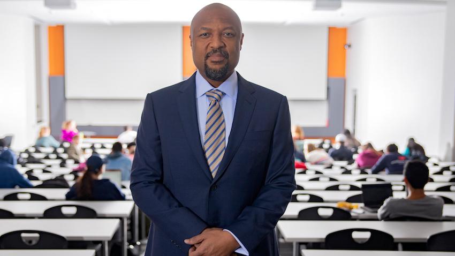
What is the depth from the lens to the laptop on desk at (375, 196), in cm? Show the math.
Edge pixels: (361, 194), (392, 194)
True size across the view ≈ 28.6 cm
Apparent size = 392 - 361 = 31 px
Focal length ≈ 450 px
Depth = focal length × true size / apparent size = 450 × 28.6 / 31 = 415.2 cm
